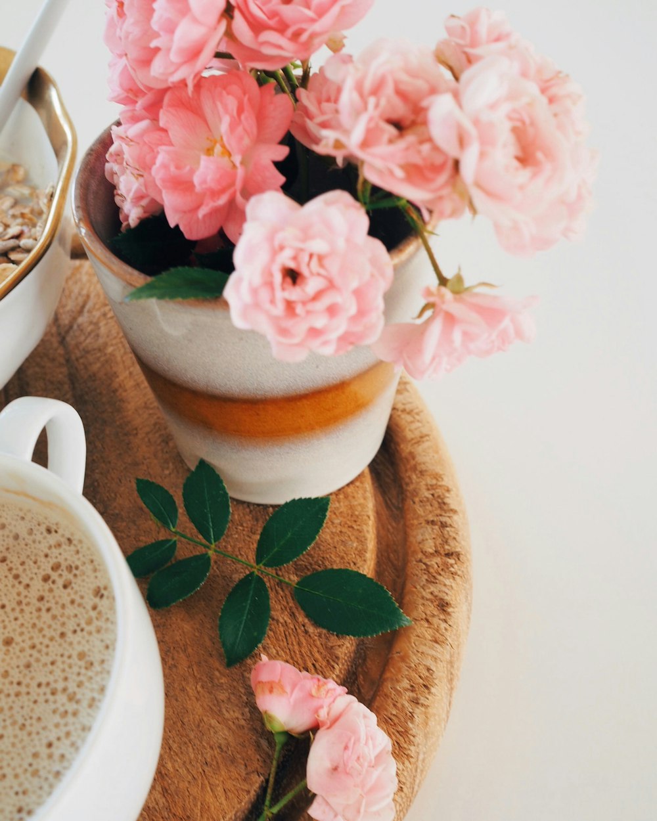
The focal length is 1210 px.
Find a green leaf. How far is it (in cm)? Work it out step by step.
Pixel: (348, 603)
Edge pixels: (295, 587), (410, 621)
Apparent size = √((410 − 295)² + (621 − 587)²) = 120 px
Actual size ≈ 3.2 cm
Distance = focal length × actual size ÷ apparent size = 1210 × 3.2 ÷ 120 = 32.3 cm
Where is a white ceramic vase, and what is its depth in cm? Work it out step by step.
Pixel: (245, 378)
Edge pixels: (77, 224), (370, 460)
Apparent size = √((370 − 77)² + (460 − 224)²) = 376 px
Actual size ≈ 9.9 cm
Distance = focal length × actual size ÷ apparent size = 1210 × 9.9 ÷ 376 = 31.9 cm
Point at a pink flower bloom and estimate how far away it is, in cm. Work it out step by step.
Pixel: (518, 150)
Edge pixels: (479, 62), (557, 239)
Apparent size = √((557 − 479)² + (239 − 62)²) = 193 px
Actual size ≈ 4.0 cm
Distance = focal length × actual size ÷ apparent size = 1210 × 4.0 ÷ 193 = 25.1 cm
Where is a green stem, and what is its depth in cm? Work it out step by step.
Pixel: (229, 557)
Edge pixels: (167, 529), (293, 584)
Apparent size = √((293 − 167)² + (584 − 529)²) = 137 px
Actual size ≈ 3.9 cm
Distance = focal length × actual size ÷ apparent size = 1210 × 3.9 ÷ 137 = 34.4 cm
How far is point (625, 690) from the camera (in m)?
0.386
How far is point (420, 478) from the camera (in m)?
0.376
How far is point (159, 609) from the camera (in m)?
0.343
